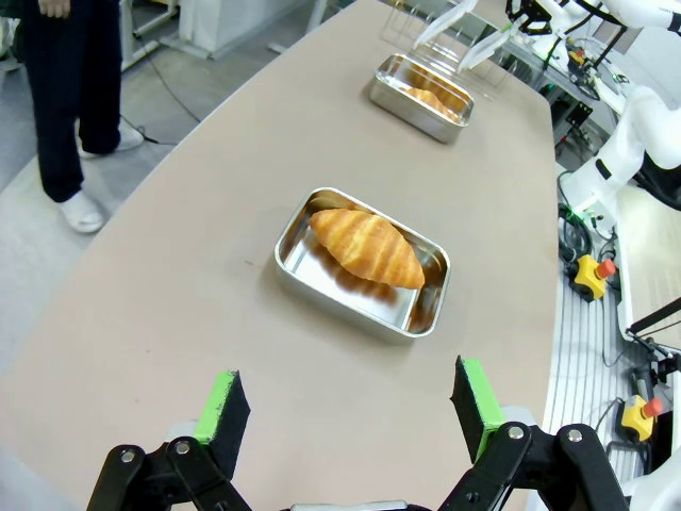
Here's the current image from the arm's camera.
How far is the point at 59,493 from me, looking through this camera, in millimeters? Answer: 242 mm
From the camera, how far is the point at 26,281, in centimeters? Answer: 110.3 cm
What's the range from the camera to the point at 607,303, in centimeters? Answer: 80.3 cm
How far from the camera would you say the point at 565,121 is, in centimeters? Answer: 177.8 cm
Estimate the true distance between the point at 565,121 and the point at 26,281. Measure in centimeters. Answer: 264.5 cm
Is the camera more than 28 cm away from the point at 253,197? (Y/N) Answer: Y
